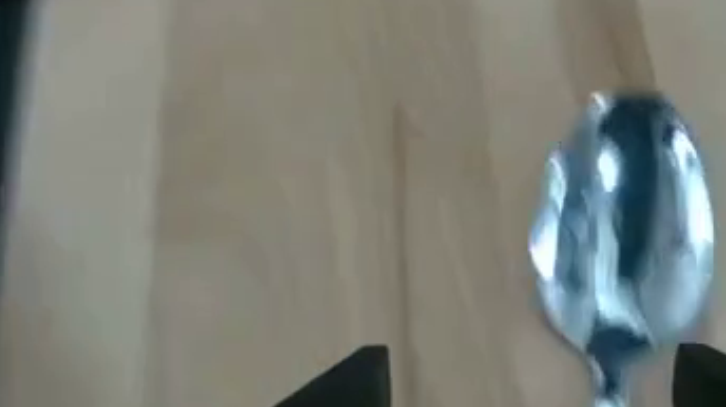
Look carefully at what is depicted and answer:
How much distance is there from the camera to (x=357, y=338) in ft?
0.53

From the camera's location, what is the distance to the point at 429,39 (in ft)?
0.63

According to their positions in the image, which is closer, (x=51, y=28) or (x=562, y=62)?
(x=562, y=62)

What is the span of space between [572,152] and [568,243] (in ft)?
0.07

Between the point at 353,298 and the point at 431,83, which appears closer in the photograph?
the point at 353,298

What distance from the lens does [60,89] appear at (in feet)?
0.70

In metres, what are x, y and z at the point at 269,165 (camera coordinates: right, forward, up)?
(-0.024, 0.187, 0.010)

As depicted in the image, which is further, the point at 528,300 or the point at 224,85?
the point at 224,85

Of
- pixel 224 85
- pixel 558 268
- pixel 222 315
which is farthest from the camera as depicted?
pixel 224 85

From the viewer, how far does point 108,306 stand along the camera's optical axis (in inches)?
7.11

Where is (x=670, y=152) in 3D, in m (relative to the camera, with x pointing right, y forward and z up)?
(0.068, 0.144, 0.011)

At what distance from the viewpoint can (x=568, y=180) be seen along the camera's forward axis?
0.15m

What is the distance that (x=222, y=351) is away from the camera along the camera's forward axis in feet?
0.55

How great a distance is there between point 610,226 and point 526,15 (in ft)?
0.24

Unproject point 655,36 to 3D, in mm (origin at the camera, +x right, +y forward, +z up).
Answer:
(78, 177, 45)

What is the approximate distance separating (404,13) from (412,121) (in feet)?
0.12

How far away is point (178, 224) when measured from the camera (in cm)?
18.6

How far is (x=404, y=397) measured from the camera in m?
0.15

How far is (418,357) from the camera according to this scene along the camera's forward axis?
0.16 meters

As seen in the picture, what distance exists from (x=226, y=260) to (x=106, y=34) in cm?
8.6

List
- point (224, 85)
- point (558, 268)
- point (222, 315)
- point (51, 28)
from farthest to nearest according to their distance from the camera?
1. point (51, 28)
2. point (224, 85)
3. point (222, 315)
4. point (558, 268)

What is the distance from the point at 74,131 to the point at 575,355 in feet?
0.49

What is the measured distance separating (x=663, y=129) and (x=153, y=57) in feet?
0.47
